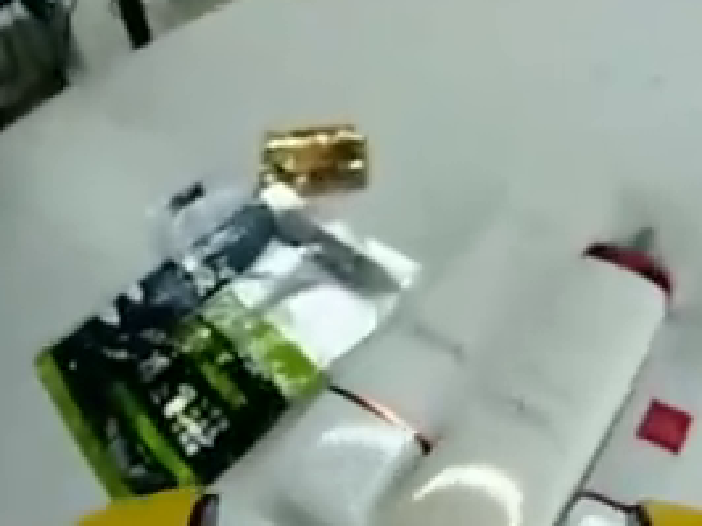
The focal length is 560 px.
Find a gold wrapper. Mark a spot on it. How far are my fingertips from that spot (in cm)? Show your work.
Where the fingertips would meet: at (443, 471), depth ≈ 12.8 cm
Gold wrapper: at (315, 159), depth ≈ 31.9 cm
Ahead = object depth - fingertip depth = 31.9 - 12.8 = 19.1 cm
Right of the fingertips ≈ -5.9 cm
Down from the fingertips ≈ -10.4 cm
Total distance = sqrt(ahead^2 + right^2 + down^2) = sqrt(19.1^2 + (-5.9)^2 + (-10.4)^2) = 22.5 cm
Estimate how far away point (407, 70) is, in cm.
40.2
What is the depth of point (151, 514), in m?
0.089
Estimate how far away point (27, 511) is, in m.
0.170
